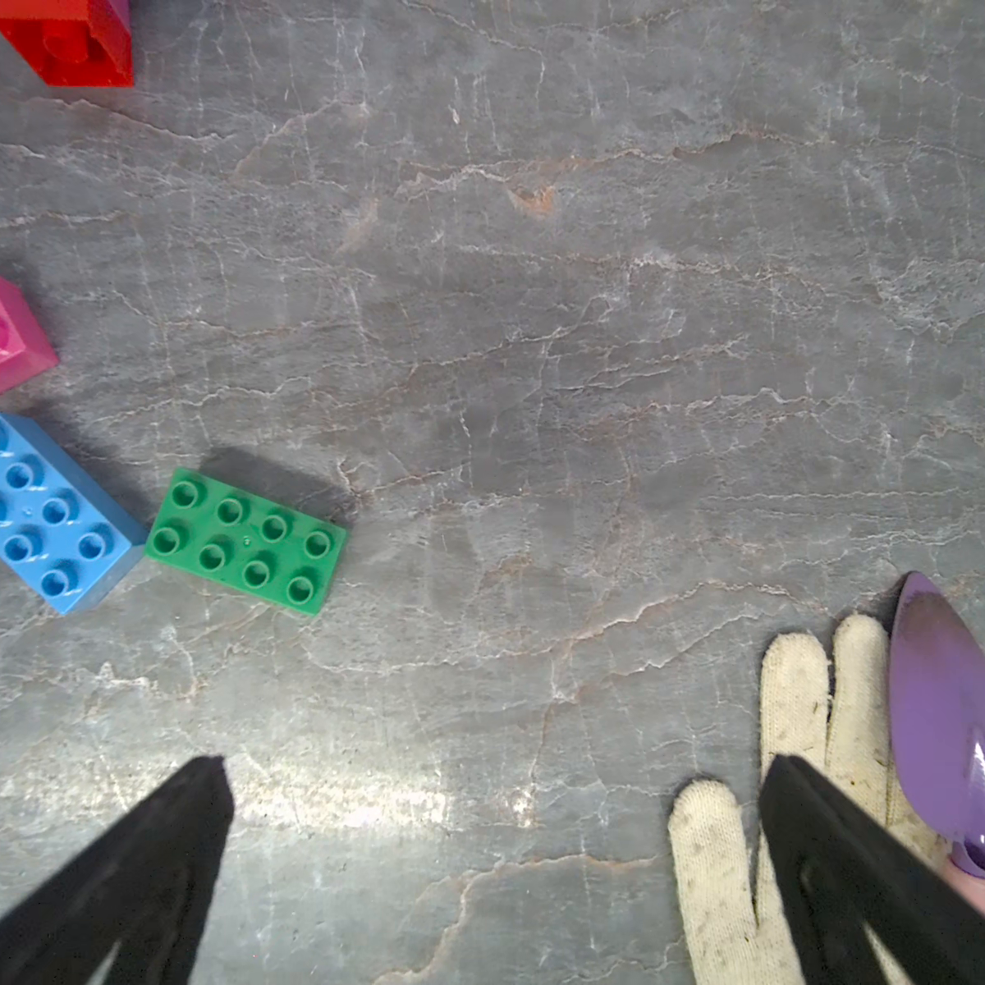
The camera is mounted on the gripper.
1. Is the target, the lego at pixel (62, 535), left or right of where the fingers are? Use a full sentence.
The lego at pixel (62, 535) lies to the gripper's left.
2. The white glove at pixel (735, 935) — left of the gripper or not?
no
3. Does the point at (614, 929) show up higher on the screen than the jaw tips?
No.
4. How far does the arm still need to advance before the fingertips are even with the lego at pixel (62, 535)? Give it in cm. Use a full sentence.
Depth-wise, along the approach, the lego at pixel (62, 535) lies in front of the fingers by 9.9 cm.
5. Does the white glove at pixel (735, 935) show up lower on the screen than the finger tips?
Yes.
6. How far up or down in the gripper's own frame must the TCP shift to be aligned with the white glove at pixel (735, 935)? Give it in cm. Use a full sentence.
The TCP, moving up or down in the end effector's frame to center on the white glove at pixel (735, 935), needs to go 17.7 cm down.
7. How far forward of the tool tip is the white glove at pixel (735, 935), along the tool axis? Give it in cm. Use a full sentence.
The approach depth from the fingertips to the white glove at pixel (735, 935) is about 6.6 cm.
